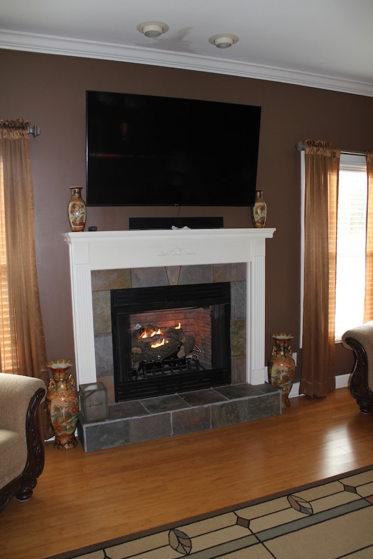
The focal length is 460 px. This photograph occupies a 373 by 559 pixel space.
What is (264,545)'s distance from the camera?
222 cm

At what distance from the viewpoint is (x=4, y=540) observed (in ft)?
7.60

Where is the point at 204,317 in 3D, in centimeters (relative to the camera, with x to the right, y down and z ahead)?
(16, 33, 394)

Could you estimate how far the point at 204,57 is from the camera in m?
3.57

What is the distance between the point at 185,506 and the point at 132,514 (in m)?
0.29

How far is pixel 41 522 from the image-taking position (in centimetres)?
245

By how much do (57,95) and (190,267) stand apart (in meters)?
1.61

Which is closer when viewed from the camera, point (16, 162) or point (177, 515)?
point (177, 515)

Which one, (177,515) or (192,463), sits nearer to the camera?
(177,515)

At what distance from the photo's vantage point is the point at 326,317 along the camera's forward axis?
4.16m

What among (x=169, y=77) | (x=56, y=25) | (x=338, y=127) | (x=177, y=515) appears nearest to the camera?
(x=177, y=515)

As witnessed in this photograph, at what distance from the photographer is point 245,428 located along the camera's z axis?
3535 mm

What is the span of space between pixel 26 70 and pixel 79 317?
1.76 meters

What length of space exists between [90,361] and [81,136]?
5.43 feet

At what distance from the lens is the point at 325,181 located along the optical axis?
4.05 metres

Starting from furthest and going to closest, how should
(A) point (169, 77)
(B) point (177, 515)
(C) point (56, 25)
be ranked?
1. (A) point (169, 77)
2. (C) point (56, 25)
3. (B) point (177, 515)

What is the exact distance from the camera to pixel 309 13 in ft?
9.36

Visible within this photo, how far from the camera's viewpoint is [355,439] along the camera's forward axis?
3322 mm

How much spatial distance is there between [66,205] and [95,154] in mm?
437

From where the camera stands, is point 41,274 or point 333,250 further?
point 333,250

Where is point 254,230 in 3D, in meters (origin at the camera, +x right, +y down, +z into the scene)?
(0.56, -0.40, 3.72)

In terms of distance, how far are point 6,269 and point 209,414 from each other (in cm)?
183

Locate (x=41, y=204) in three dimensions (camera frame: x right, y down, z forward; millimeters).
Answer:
(-1045, -540, 3285)
